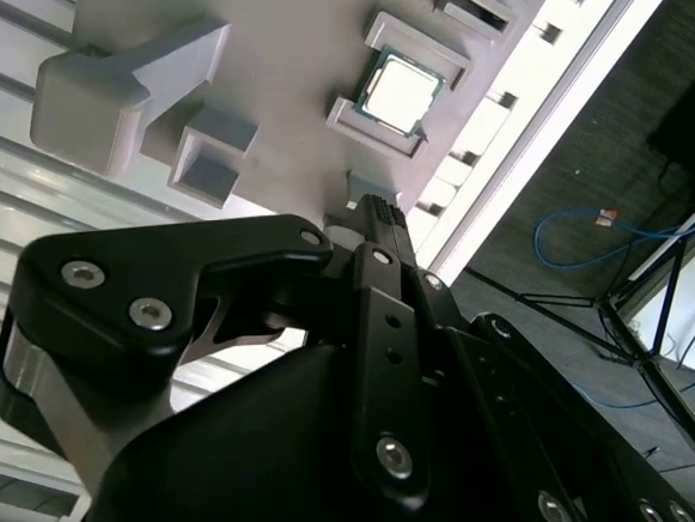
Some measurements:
- Would the spot at (333, 49) be farther from the viewpoint than the spot at (134, 283)? Yes or no?
- Yes.
- Give me the range from the camera to the spot at (575, 348). (Unit: m)
- 1.527 m.
- Which is at a greater distance from the camera, the spot at (127, 352) or the spot at (674, 171)?
- The spot at (674, 171).
- What depth would a depth sensor at the camera report for the spot at (458, 192)? (Unit: m)
- 0.306 m.
